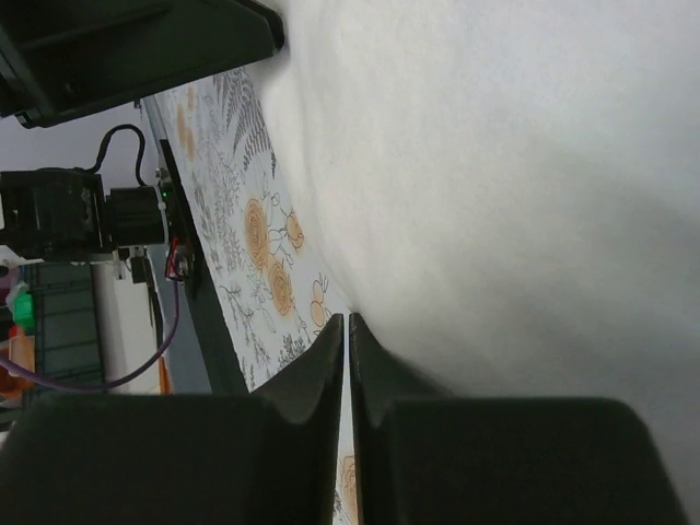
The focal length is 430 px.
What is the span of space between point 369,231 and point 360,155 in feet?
0.07

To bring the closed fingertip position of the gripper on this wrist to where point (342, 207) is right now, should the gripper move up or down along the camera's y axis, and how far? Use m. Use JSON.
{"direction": "up", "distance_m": 0.037}

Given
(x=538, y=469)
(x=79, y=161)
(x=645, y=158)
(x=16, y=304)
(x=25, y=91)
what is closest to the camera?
(x=538, y=469)

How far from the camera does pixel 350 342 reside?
11.9 cm

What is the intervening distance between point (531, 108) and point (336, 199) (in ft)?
0.22

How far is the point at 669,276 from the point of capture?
0.213 ft

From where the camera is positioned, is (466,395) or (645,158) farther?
(466,395)

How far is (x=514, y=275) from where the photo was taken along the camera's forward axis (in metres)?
0.09

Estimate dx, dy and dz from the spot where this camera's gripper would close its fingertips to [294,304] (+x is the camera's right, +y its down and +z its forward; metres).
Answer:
(-0.025, -0.002, 0.054)

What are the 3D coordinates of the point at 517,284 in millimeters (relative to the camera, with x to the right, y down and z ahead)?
(33, 3, 85)

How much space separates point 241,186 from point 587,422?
0.24 metres

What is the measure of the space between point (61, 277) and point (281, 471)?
302.5 cm

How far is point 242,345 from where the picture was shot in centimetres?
29.7

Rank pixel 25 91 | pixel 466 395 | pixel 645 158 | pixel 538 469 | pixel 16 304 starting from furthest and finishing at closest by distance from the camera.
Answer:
pixel 16 304 → pixel 25 91 → pixel 466 395 → pixel 645 158 → pixel 538 469

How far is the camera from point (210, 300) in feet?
1.22

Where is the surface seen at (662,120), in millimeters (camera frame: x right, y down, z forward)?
(46, -22, 63)

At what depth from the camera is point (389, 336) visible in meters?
0.12

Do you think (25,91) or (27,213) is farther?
(27,213)

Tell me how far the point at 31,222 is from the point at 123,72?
0.29 meters

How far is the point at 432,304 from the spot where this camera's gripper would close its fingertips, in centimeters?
5.1

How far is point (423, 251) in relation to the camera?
10.4cm

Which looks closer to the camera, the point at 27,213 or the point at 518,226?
the point at 518,226

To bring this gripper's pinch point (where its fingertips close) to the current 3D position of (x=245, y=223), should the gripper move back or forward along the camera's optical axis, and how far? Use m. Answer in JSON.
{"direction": "forward", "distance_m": 0.105}

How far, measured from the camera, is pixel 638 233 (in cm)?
6.8

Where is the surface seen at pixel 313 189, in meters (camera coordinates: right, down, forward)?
(-0.013, -0.026, 0.145)

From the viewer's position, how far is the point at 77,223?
38.2 centimetres

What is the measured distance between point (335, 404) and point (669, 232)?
0.197 ft
